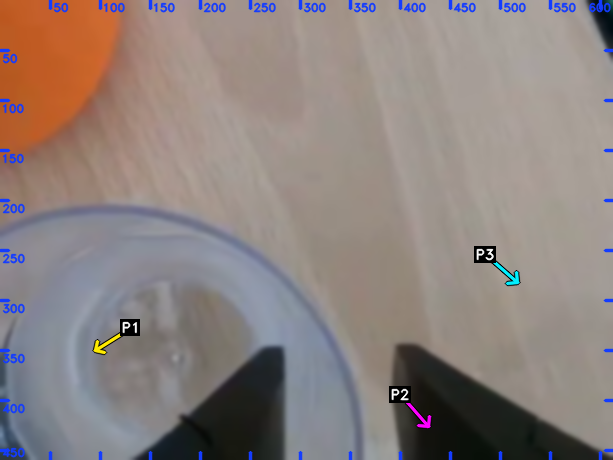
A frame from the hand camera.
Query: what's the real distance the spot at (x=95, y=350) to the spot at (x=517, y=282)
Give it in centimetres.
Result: 12.2
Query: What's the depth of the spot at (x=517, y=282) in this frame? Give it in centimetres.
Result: 17.6
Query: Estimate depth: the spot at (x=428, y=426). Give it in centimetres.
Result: 8.4
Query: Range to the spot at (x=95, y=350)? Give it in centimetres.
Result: 15.3
